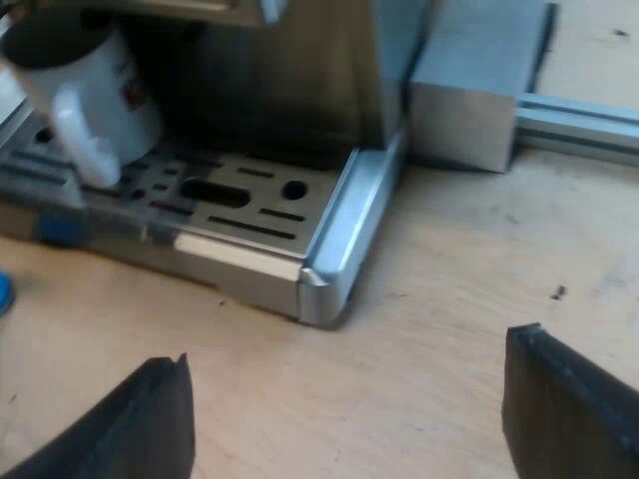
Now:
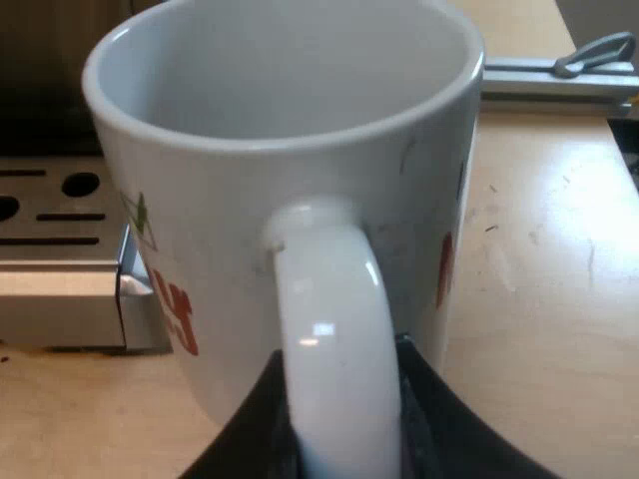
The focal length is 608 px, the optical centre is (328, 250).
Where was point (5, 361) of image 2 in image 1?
[222, 304]
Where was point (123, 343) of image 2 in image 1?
[297, 316]
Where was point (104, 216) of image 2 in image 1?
[304, 218]
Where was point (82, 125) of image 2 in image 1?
[308, 140]
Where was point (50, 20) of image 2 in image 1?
[296, 64]
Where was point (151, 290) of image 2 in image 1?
[323, 284]
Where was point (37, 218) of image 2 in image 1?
[260, 210]
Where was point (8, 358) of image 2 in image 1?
[224, 303]
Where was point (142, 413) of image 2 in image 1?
[300, 370]
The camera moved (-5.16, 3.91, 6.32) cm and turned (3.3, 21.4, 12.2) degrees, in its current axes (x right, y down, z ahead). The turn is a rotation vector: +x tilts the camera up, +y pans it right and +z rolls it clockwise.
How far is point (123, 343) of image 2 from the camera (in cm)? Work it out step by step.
Match in image 1: (297, 316)
Lens distortion: small
With the camera's turn undone = (297, 316) rotated by (-3.3, -21.4, -12.2) degrees = (75, 391)
Shift in x = 75 - 123 = -48 px
Pixels from centre = 75 - 328 = -253 px
Depth = (focal length * move right - pixels from centre * move ahead) / shift = (608 * (-5.16) - (-253) * 6.32) / (-48) = (-3137.28 - (-1598.96)) / (-48) = -1538.32 / (-48) = 32.0 cm
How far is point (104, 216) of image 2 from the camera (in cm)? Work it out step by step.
Match in image 1: (304, 218)
Lens distortion: small
With the camera's turn undone = (304, 218) rotated by (-3.3, -21.4, -12.2) degrees = (60, 284)
Shift in y = 284 - 216 = 68 px
Pixels from centre = 284 - 250 = 34 px
Depth = (focal length * move down - pixels from centre * move ahead) / shift = (608 * 3.91 - 34 * 6.32) / 68 = (2377.28 - 214.88) / 68 = 2162.4 / 68 = 31.8 cm
